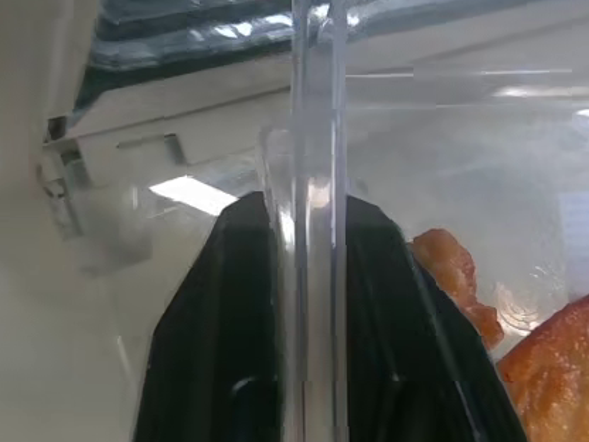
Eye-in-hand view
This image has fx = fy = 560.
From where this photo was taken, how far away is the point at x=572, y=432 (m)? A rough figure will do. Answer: about 0.11 m
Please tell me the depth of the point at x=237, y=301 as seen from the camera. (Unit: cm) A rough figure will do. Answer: about 7 cm
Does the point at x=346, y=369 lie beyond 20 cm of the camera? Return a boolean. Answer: false
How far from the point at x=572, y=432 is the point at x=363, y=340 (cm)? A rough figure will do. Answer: about 6 cm
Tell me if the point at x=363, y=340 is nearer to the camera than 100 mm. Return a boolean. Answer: true
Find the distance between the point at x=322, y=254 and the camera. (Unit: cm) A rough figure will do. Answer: about 8 cm
